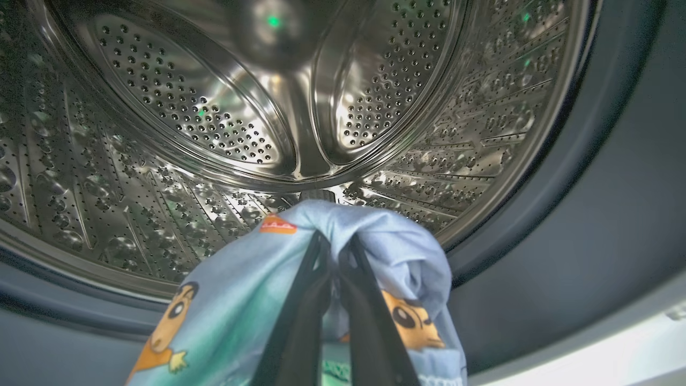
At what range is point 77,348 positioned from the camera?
0.148 m

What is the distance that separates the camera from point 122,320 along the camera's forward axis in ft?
0.593

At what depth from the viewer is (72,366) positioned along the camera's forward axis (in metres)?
0.140

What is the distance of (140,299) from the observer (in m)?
0.199

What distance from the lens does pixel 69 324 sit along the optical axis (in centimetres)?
15.6

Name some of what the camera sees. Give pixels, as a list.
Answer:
- steel drum (214,106)
- grey gasket (590,187)
